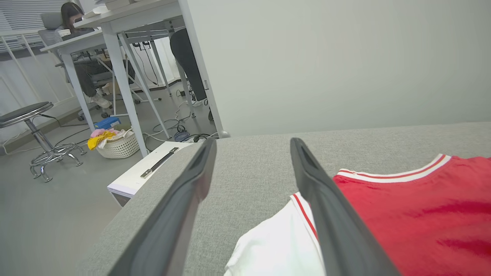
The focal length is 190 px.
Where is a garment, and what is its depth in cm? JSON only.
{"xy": [422, 207], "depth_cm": 20.1}
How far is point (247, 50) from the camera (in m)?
0.576
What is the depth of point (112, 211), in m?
0.840
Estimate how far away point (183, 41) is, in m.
1.258
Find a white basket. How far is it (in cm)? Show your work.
Pixel: (120, 148)
Edges: (115, 140), (121, 158)
Apparent span = sqrt((121 - 115)^2 + (158 - 140)^2) = 19 px
Physical span ≈ 12.7 cm
Depth = focal length * physical span / apparent span = 190 * 12.7 / 19 = 127.0 cm
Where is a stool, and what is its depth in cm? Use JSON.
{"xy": [53, 153], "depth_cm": 124.6}
